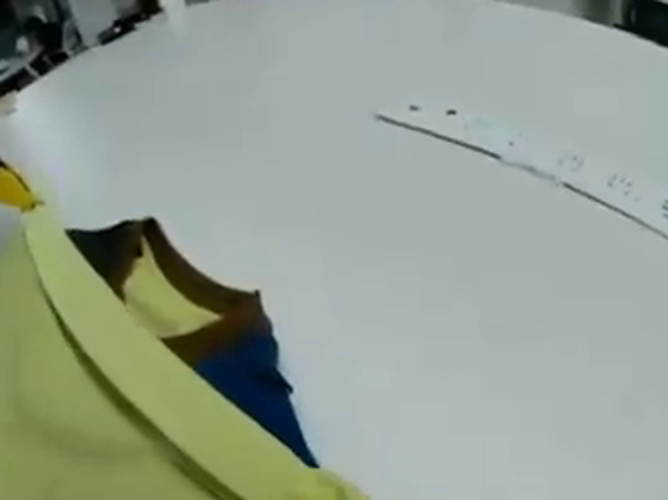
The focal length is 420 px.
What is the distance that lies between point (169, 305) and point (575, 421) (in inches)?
8.74

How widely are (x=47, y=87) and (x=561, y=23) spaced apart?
1.38 metres

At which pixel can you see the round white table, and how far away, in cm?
(617,405), 15.0 cm

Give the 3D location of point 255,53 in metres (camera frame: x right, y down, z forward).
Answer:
(-0.121, -0.309, 0.601)

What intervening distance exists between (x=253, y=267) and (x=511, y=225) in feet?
0.52

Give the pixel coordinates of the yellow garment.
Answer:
[57,445]

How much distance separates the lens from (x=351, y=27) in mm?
630

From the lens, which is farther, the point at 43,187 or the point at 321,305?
the point at 43,187

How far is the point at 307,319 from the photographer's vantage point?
0.22 meters

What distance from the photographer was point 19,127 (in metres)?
0.77

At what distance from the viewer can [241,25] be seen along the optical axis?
0.81m

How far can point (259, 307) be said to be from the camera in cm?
21.6

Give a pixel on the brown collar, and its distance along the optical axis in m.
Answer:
(173, 269), 0.257 m

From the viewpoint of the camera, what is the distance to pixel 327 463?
0.521 ft

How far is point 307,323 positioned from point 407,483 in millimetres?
97

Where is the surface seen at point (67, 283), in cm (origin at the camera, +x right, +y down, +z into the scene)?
(-18.7, 1.5, 25.6)

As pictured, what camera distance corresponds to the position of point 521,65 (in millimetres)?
437

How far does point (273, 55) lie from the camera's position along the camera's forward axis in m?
0.57

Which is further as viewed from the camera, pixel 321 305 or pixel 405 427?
pixel 321 305

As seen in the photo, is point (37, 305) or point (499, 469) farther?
point (37, 305)
